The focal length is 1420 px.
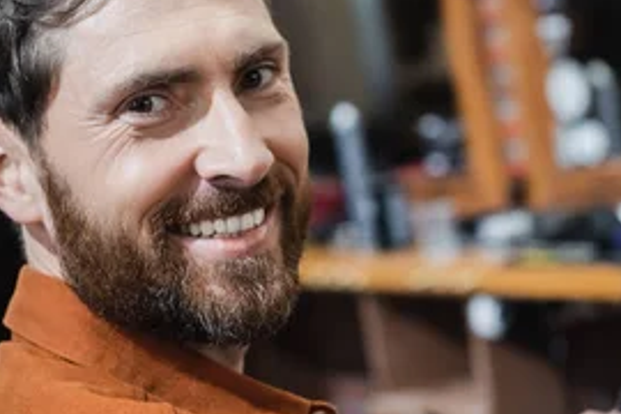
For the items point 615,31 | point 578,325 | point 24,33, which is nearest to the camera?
point 24,33

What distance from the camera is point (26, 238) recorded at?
3.94 ft

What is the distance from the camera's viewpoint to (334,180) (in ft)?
13.4

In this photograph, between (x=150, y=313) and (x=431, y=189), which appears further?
(x=431, y=189)

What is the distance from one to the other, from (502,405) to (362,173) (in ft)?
2.98

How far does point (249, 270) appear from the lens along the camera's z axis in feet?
3.66

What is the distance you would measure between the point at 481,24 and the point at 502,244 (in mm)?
907

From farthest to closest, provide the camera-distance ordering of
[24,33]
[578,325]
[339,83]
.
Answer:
1. [339,83]
2. [578,325]
3. [24,33]

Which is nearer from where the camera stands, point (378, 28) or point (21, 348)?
point (21, 348)

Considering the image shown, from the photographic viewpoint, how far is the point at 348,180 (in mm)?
3740

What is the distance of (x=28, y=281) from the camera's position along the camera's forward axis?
117 centimetres

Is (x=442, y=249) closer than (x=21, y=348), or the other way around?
(x=21, y=348)

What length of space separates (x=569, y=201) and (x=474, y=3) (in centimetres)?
62

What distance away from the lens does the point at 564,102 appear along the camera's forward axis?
367 centimetres

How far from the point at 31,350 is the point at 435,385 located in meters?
2.33

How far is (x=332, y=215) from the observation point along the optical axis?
401 centimetres

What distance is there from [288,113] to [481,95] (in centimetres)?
272

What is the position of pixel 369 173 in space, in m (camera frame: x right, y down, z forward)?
(0.16, -0.09, 3.81)

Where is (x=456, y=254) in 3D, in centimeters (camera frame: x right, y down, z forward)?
(34, 11, 327)

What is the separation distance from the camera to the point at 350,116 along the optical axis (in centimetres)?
382

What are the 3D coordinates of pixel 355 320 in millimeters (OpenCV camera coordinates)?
(132, 334, 4156)

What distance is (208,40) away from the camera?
109 centimetres

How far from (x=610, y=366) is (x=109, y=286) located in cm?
198
